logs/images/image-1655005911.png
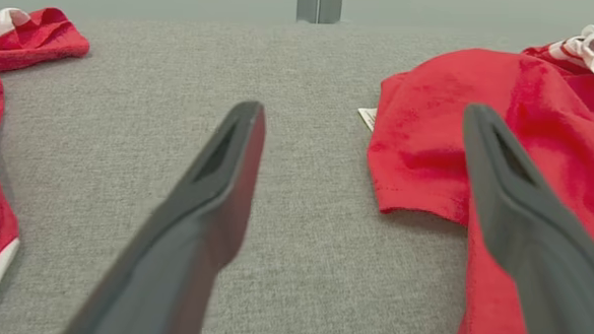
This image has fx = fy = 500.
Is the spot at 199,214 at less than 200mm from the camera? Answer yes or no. yes
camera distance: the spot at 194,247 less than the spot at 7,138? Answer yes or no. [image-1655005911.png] yes
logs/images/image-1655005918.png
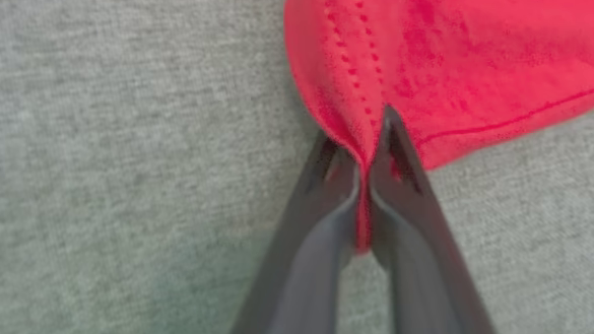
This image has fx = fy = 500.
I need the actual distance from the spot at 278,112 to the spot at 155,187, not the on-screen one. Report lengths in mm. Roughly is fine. approx 26mm
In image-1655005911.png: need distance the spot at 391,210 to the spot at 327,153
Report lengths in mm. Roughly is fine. approx 61mm
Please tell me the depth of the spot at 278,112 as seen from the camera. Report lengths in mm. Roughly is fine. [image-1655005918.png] It's 95mm away.
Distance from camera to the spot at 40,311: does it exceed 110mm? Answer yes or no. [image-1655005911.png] yes
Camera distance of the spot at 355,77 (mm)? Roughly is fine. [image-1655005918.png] I'd say 89mm.
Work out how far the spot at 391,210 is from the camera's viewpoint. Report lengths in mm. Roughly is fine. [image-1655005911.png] Roughly 258mm from the viewpoint.
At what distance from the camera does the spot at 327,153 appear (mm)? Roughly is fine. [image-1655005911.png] Roughly 301mm from the viewpoint.
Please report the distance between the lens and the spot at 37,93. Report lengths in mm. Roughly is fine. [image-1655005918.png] Somewhere near 86mm.
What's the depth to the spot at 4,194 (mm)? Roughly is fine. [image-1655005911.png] Roughly 270mm.
